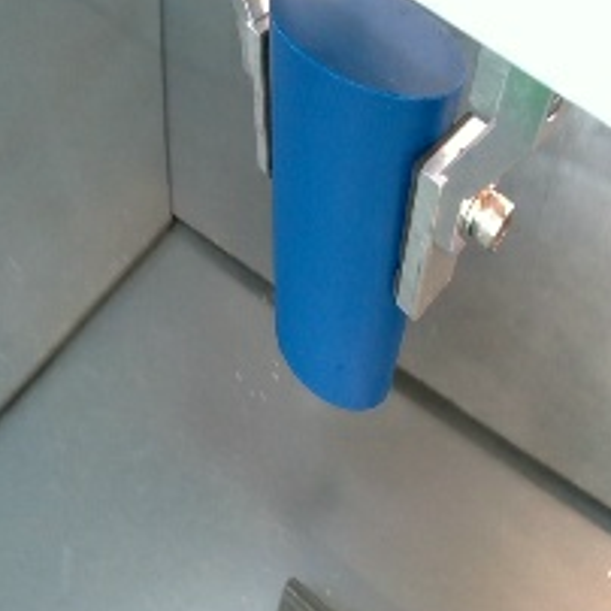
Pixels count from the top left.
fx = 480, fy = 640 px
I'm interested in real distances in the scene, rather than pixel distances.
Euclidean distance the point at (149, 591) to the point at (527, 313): 24 cm.
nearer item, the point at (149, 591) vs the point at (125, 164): The point at (149, 591).
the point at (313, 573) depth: 25 cm.
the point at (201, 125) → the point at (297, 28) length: 25 cm.
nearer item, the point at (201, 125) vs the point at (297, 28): The point at (297, 28).
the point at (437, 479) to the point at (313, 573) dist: 8 cm.
